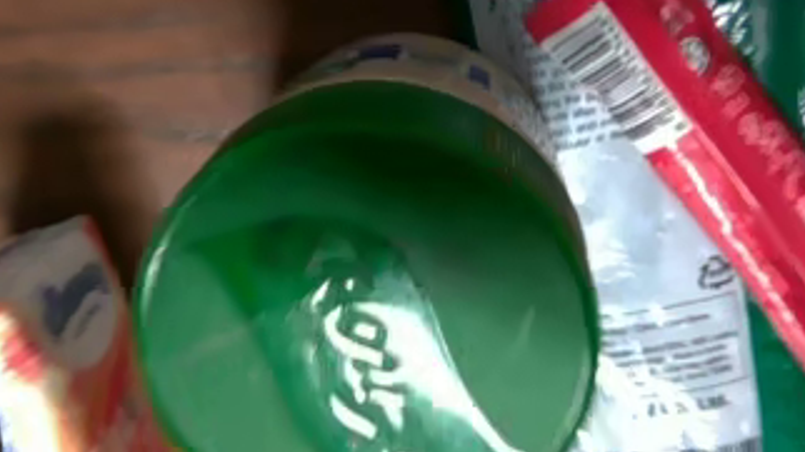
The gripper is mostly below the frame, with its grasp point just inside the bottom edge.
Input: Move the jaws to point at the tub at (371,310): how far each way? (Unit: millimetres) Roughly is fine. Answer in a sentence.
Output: Before approaching the tub at (371,310), the arm must first move 2 mm left and 5 mm up.
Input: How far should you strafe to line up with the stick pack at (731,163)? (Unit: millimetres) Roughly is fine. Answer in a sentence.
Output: The side-to-side move that centers the gripper on the stick pack at (731,163) is 72 mm right.
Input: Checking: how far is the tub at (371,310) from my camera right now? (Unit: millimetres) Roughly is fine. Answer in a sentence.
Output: In camera coordinates, the tub at (371,310) has a depth of 108 mm.
